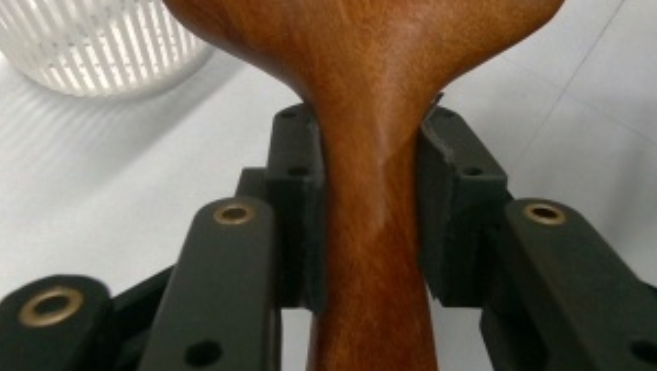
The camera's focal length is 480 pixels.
The spot at pixel (x=528, y=304) vs the brush @ (x=361, y=38): is the first one farther from the camera?

No.

whats closer to the camera the spot at pixel (x=444, y=284) or the spot at pixel (x=143, y=251)
Tell me briefly.

The closer one is the spot at pixel (x=444, y=284).

Report the depth value at the spot at pixel (x=335, y=36). I need it in mm. Tell me briefly.

Approximately 86 millimetres.

For this image, determine the depth of the spot at pixel (x=148, y=200). I need it in mm. Tell me briefly.

234 millimetres or so.

From the camera, how far is the spot at pixel (x=381, y=306)? I need it in mm. Tell me briefly.

Estimated at 84 millimetres.

How far into the scene is the spot at pixel (x=324, y=18), counting from the camera? I need it in mm. Tell me briefly.

85 millimetres from the camera.

